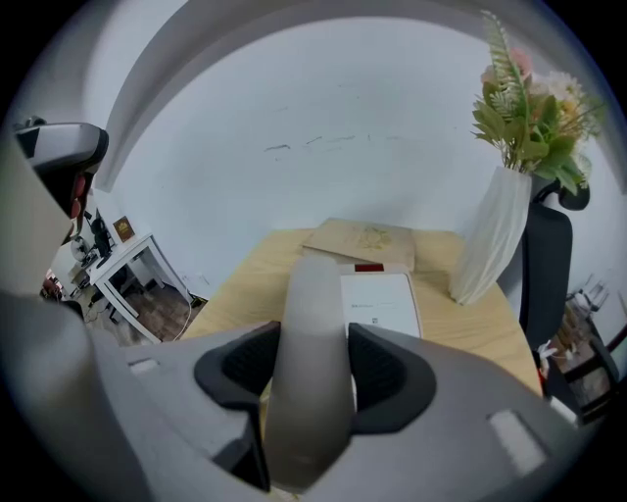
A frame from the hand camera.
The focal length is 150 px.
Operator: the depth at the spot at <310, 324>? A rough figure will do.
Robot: 96 millimetres.
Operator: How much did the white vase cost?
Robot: Can't tell from the photo.
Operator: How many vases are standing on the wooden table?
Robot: There is one vase on the wooden table.
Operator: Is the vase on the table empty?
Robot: No, it holds flowers.
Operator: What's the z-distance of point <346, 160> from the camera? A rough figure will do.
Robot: 338 millimetres.
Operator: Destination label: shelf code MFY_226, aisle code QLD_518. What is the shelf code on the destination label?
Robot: The shelf code is MFY_226.
